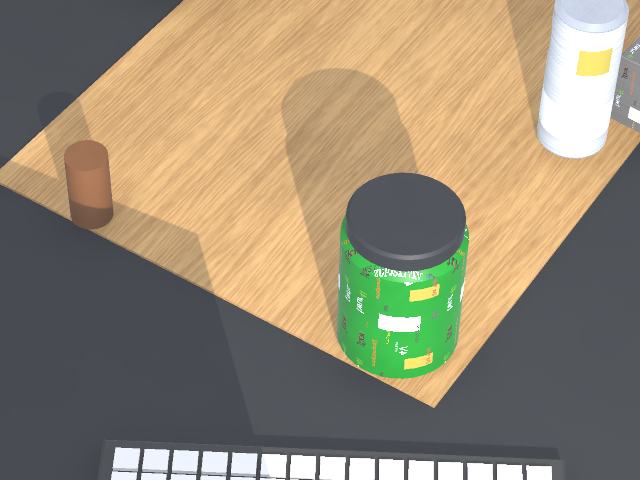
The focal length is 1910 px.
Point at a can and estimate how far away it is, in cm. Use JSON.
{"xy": [581, 75], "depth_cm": 137.5}
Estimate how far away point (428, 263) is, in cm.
121.2
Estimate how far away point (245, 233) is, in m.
1.39
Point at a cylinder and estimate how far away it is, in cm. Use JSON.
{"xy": [88, 184], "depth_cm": 135.1}
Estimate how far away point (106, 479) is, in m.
1.22
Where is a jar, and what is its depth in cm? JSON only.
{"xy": [401, 275], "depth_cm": 121.7}
